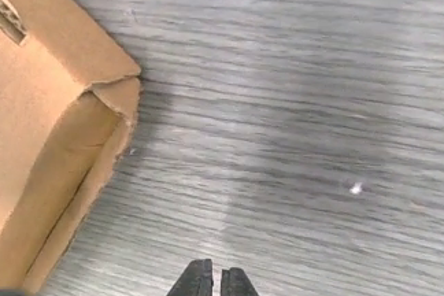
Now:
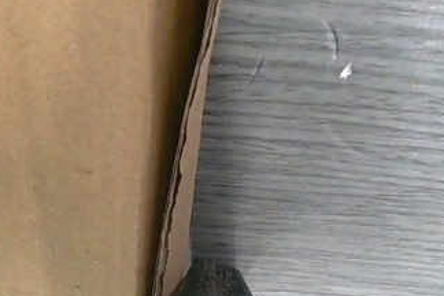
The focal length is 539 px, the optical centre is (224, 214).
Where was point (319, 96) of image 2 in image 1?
[335, 205]
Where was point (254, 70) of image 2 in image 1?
[283, 179]
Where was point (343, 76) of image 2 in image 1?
[353, 191]
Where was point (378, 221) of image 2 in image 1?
out of view
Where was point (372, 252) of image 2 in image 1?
out of view
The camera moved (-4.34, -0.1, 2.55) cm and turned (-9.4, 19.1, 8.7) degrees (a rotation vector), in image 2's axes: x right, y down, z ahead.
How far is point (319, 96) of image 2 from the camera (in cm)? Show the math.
In image 1: (335, 205)
Lens distortion: small
Without the rotation = (335, 205) rotated by (9.4, -19.1, -8.7) degrees = (144, 113)
Shift in x = 144 − 319 = -175 px
Pixels from centre = 144 − 224 = -80 px
Depth = (focal length × move right − pixels from centre × move ahead) ÷ shift = (539 × (-4.34) − (-80) × 2.55) ÷ (-175) = (-2339.26 − (-204)) ÷ (-175) = -2135.26 ÷ (-175) = 12.2 cm
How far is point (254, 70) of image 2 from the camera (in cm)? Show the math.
In image 1: (283, 179)
Lens distortion: small
Without the rotation = (283, 179) rotated by (9.4, -19.1, -8.7) degrees = (87, 91)
Shift in x = 87 − 254 = -167 px
Pixels from centre = 87 − 224 = -137 px
Depth = (focal length × move right − pixels from centre × move ahead) ÷ shift = (539 × (-4.34) − (-137) × 2.55) ÷ (-167) = (-2339.26 − (-349.35)) ÷ (-167) = -1989.91 ÷ (-167) = 11.9 cm
